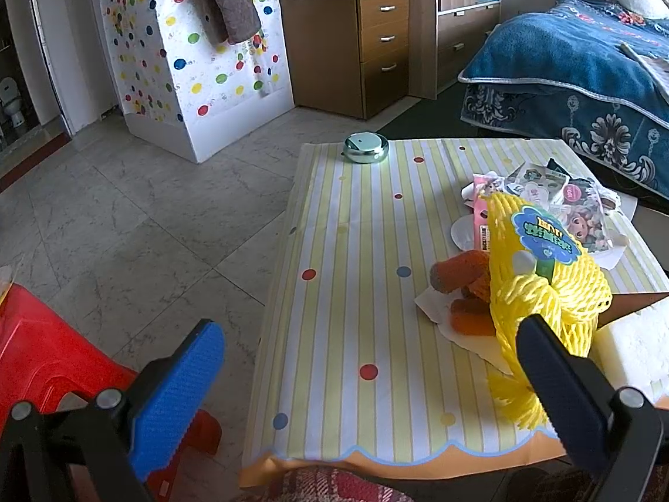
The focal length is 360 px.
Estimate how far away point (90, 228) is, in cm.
114.4
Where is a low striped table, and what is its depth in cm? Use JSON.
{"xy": [370, 275], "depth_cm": 36.4}
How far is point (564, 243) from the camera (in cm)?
25.3
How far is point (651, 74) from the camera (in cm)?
50.0
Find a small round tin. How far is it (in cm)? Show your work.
Position in the image: (364, 147)
Edges: (343, 147), (388, 147)
Size in the image = 388 − 343 = 45 px
Physical size ≈ 6.6 cm
Depth = focal length × physical size / size in the image = 360 × 6.6 / 45 = 52.8 cm
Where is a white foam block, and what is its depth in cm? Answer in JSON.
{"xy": [646, 345], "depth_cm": 22.9}
